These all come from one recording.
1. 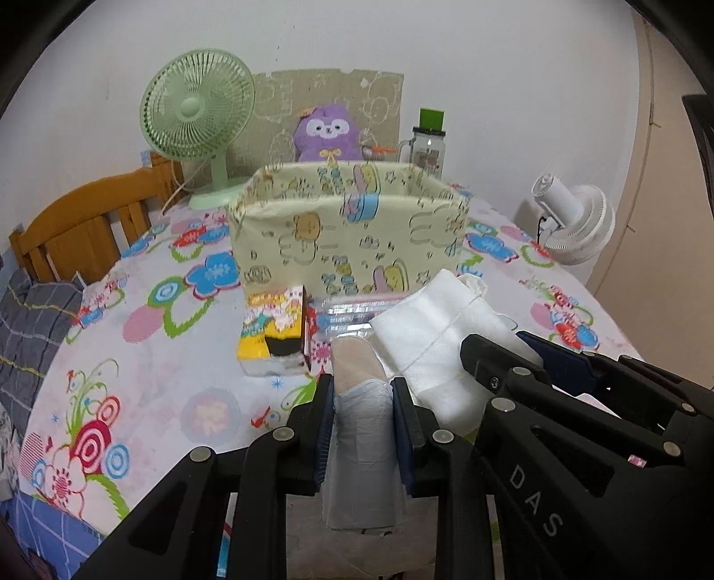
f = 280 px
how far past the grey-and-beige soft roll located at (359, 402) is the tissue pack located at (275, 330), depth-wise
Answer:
Something like 85 mm.
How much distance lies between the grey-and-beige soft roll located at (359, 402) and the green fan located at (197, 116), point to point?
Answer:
They're about 480 mm apart.
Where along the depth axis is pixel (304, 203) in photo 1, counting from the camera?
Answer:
Depth: 182 mm.
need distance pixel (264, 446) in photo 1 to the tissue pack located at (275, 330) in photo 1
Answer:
Best guess: 126 mm.
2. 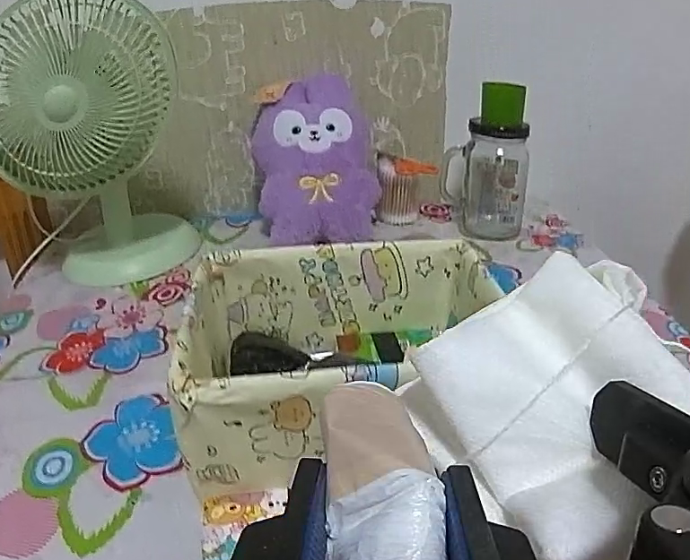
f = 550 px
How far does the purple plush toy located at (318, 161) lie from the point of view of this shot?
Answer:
I'd estimate 609 mm.
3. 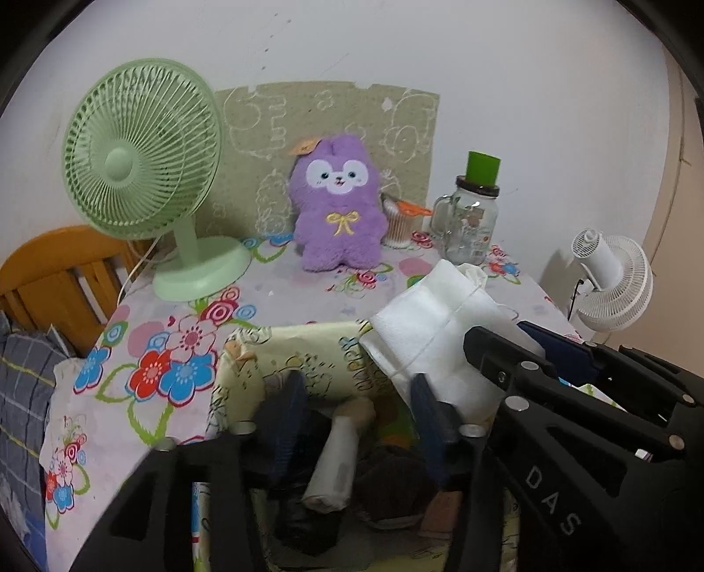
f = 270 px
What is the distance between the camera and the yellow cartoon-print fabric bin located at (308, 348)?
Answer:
It's roughly 167 mm from the lens.
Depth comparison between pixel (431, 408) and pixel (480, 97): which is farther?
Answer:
pixel (480, 97)
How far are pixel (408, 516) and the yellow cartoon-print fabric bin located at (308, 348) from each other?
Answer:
roughly 125 mm
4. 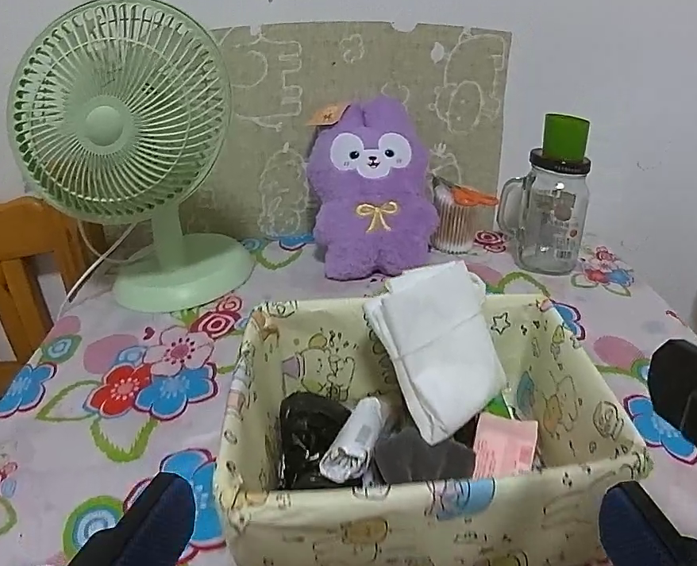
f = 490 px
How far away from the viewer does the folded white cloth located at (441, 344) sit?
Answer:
Approximately 264 mm.
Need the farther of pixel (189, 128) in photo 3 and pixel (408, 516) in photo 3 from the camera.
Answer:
It would be pixel (189, 128) in photo 3.
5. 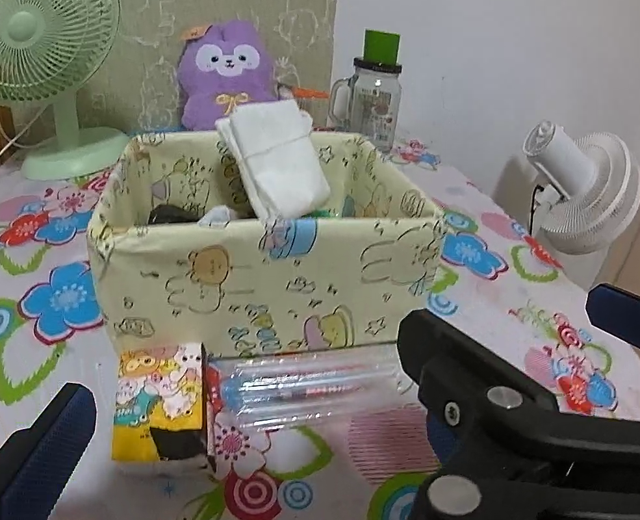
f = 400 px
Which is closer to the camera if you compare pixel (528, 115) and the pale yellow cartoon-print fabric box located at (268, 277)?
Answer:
The pale yellow cartoon-print fabric box located at (268, 277) is closer.
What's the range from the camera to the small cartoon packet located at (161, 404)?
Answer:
Around 179 mm.
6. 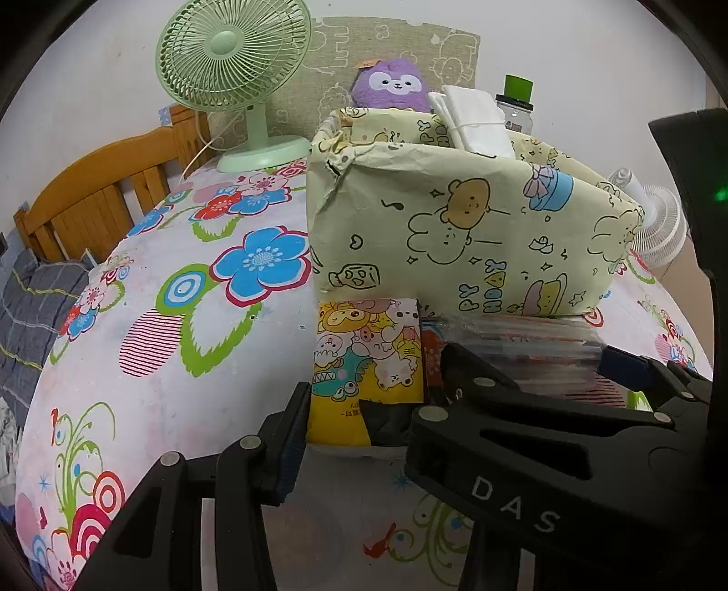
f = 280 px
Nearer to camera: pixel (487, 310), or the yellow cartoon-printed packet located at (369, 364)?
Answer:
The yellow cartoon-printed packet located at (369, 364) is closest.
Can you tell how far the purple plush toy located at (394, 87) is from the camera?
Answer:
Looks like 345 mm.
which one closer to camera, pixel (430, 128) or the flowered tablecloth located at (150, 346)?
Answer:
Closer: the flowered tablecloth located at (150, 346)
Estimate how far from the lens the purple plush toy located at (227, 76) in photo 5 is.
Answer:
496 mm from the camera.
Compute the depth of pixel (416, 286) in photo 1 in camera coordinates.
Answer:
Roughly 251 mm from the viewpoint.
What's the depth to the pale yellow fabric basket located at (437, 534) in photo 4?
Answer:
The depth is 188 mm.
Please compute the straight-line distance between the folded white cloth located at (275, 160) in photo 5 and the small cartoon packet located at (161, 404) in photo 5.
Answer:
About 175 mm apart.
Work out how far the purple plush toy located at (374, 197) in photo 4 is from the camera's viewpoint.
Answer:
521 mm or so.
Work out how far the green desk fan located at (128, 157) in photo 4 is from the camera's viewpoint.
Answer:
It's about 382 mm away.
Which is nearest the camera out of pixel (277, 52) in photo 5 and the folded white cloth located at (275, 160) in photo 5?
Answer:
The folded white cloth located at (275, 160) in photo 5 is nearer.
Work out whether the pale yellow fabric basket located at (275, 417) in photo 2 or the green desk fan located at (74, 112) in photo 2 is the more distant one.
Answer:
The farther one is the green desk fan.
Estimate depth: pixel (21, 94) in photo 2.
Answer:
The camera is 423 mm from pixel (21, 94) in photo 2.
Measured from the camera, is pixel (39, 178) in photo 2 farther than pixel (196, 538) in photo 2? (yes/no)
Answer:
Yes
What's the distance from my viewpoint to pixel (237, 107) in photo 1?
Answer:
I'd estimate 329 mm.
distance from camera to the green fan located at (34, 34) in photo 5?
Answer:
Close to 290 mm.
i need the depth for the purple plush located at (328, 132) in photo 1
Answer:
It's 476 mm away.
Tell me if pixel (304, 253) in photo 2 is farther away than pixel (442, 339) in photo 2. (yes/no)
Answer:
Yes
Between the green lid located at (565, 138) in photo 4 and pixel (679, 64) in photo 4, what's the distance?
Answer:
Straight line: 315 mm.
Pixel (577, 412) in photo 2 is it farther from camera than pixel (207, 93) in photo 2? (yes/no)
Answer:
No
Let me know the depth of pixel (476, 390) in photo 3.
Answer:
I'd estimate 124 mm.
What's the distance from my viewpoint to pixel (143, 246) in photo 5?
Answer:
Around 171 mm.
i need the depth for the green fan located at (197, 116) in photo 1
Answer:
It's roughly 300 mm from the lens.
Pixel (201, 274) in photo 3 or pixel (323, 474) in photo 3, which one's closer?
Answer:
That's pixel (323, 474) in photo 3.
